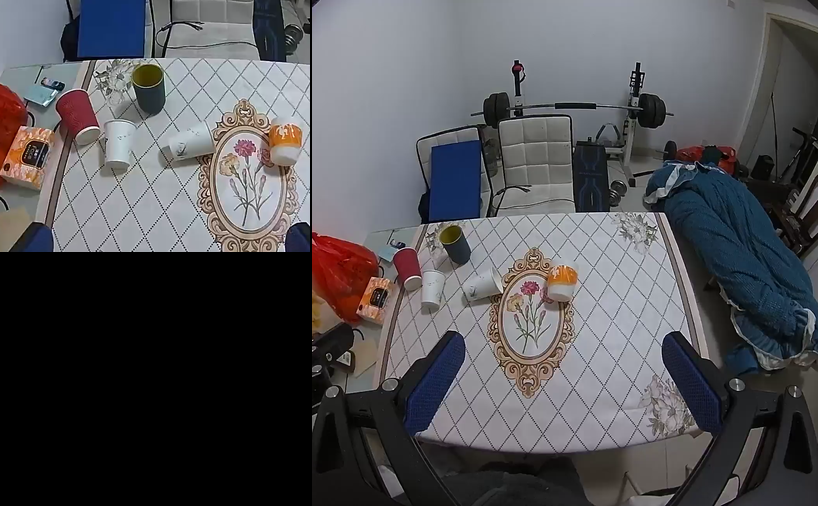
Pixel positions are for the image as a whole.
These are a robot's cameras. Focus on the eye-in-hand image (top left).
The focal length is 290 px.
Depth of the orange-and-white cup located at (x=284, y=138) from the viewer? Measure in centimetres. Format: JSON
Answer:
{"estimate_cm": 54.0}
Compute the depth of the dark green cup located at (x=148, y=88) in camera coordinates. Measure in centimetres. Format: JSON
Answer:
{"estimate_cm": 60.9}
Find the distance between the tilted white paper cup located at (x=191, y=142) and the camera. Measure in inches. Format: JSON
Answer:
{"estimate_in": 22.4}
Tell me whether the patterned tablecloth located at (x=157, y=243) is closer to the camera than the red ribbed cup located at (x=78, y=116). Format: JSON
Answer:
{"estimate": true}
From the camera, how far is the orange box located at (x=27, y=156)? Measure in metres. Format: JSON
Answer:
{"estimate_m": 0.592}
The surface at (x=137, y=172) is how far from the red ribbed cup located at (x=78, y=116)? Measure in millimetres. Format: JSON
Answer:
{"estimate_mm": 185}
